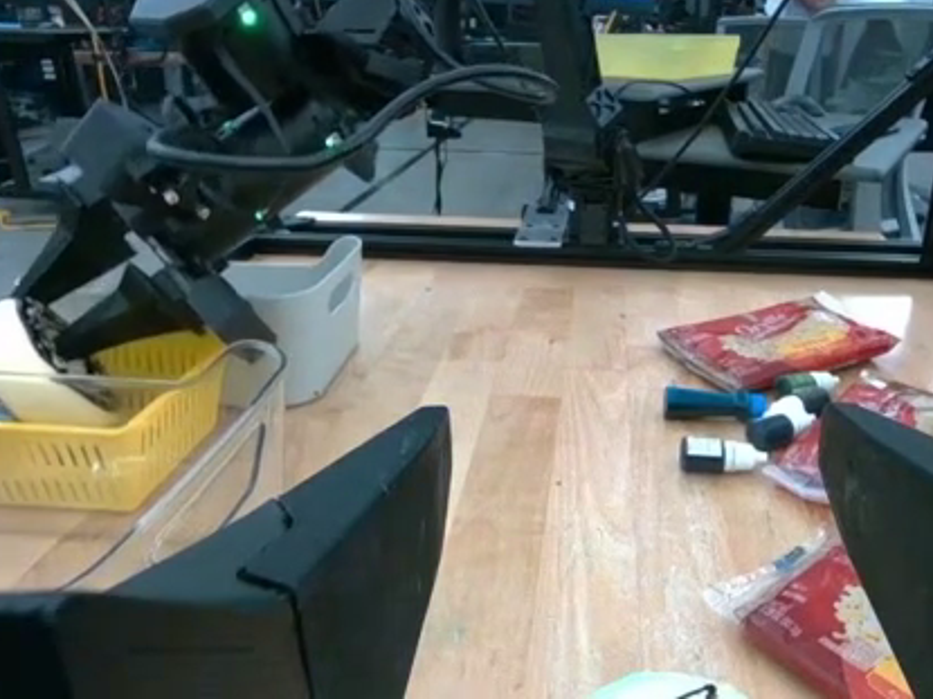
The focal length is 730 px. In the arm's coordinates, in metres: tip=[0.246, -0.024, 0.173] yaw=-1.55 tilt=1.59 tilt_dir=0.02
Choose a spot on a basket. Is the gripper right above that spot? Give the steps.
Basket: at (66, 419)
Where the gripper would land: below the image
Gap right in the image ≈ -0.264 m
Gap up in the image ≈ 0.236 m
Image right, in the arm's axes = (cos(yaw), sin(yaw)) = (cos(-1.55), sin(-1.55)) = (0.021, -1.000)
Image up, in the arm's axes = (-sin(yaw), cos(yaw)) = (1.000, 0.021)
Move = gap right · image right + gap up · image up = -0.264 · (0.021, -1.000) + 0.236 · (1.000, 0.021) = (0.230, 0.269) m
Goal = tip + move = (0.246, -0.024) + (0.230, 0.269) = (0.476, 0.245) m
Distance to move = √(0.230² + 0.269²) = 0.354 m
Lined up (within 0.02 m)? 0.354 ≥ 0.02, so no
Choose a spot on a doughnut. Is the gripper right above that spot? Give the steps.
Doughnut: at (12, 340)
Where the gripper would land: below the image
Gap right in the image ≈ -0.290 m
Gap up in the image ≈ 0.244 m
Image right, in the arm's axes = (cos(yaw), sin(yaw)) = (cos(-1.55), sin(-1.55)) = (0.021, -1.000)
Image up, in the arm's axes = (-sin(yaw), cos(yaw)) = (1.000, 0.021)
Move = gap right · image right + gap up · image up = -0.290 · (0.021, -1.000) + 0.244 · (1.000, 0.021) = (0.238, 0.295) m
Goal = tip + move = (0.246, -0.024) + (0.238, 0.295) = (0.484, 0.271) m
Distance to move = √(0.238² + 0.295²) = 0.379 m
Lined up (within 0.02 m)? 0.379 ≥ 0.02, so no
